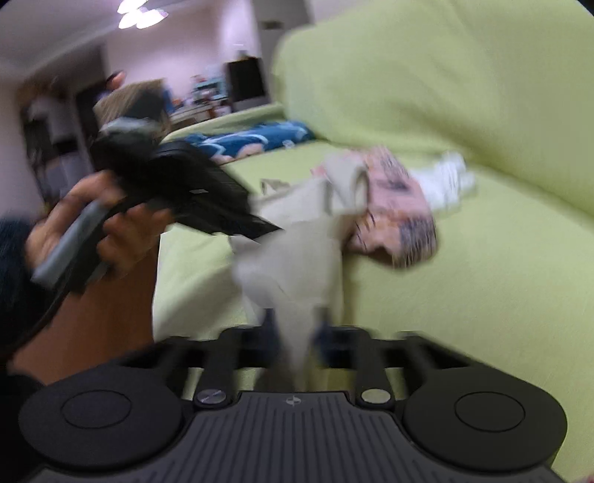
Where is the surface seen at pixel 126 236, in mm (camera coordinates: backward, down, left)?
(-174, -11, 123)

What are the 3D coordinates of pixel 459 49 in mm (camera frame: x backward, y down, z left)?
(-318, -349, -285)

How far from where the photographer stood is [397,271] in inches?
10.24

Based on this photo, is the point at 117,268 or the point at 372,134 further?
the point at 372,134

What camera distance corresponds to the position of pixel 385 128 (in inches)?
21.85

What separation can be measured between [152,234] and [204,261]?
14.6 cm

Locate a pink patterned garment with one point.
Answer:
(401, 211)

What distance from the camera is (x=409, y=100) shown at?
0.464m

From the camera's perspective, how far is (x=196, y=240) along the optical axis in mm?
388

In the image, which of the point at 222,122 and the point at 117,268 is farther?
the point at 222,122

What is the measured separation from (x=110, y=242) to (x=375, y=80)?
0.599 metres

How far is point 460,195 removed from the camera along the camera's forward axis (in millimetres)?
341

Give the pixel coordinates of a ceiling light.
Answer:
(139,13)

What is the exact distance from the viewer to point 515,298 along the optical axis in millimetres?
193

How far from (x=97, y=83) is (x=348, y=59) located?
3.531 metres

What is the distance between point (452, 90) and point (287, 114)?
2.313 feet

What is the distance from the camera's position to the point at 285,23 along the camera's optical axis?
62.29 inches

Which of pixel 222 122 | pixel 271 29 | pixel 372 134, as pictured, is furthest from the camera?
pixel 271 29

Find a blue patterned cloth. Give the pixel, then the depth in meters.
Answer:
(252, 139), 0.781 meters

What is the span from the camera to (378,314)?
22.1 centimetres
